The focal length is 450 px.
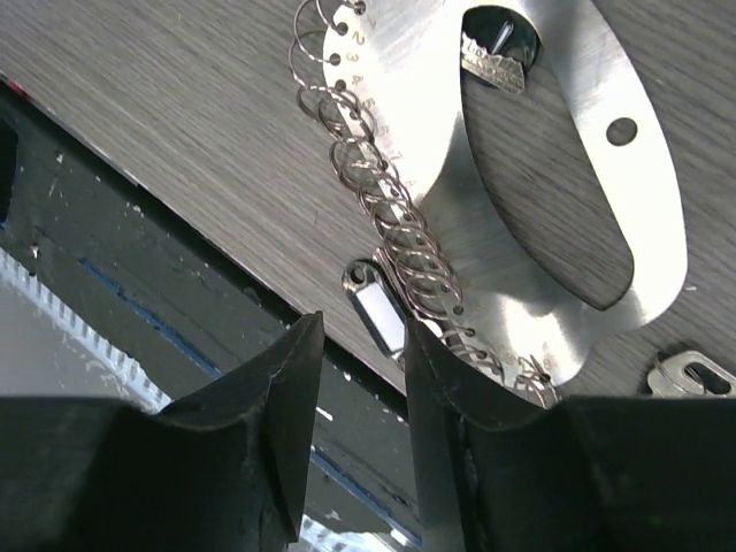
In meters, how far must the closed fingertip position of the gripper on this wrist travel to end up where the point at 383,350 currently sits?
0.047

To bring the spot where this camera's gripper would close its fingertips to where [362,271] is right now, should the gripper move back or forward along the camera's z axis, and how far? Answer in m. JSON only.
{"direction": "forward", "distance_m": 0.037}

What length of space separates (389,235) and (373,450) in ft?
0.362

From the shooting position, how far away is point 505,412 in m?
0.073

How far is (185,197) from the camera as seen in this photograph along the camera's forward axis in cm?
21.3

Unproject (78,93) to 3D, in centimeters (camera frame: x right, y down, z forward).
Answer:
(-14.3, -9.0, 21.9)

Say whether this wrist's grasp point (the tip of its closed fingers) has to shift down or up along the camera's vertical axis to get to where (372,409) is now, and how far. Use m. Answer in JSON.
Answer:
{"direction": "down", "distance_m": 0.045}

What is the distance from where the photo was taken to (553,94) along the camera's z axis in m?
0.135

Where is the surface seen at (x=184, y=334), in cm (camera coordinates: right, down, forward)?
(-10.2, 3.2, 24.8)

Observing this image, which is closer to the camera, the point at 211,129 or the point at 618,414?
the point at 618,414

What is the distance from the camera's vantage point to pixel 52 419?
3.4cm

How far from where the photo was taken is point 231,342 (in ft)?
0.769

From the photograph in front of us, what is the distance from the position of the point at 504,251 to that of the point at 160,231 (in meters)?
0.170

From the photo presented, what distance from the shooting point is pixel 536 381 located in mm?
170

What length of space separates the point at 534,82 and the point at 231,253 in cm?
14.7

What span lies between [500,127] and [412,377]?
84 millimetres

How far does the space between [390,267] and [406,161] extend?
0.042m

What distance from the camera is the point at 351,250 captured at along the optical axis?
0.185 m

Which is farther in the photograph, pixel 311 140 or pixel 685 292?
pixel 311 140

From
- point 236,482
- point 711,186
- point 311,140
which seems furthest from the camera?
point 311,140

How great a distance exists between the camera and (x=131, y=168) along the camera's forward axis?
8.74 inches

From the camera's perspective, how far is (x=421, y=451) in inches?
4.10

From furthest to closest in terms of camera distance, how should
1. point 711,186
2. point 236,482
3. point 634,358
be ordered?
point 634,358 → point 711,186 → point 236,482

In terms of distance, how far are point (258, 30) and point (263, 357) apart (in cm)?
12.8

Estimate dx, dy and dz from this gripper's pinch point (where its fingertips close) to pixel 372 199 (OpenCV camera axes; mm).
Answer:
(4, -47, 22)

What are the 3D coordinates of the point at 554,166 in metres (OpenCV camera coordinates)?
(0.058, -0.035, 0.141)

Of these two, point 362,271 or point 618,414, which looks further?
point 362,271
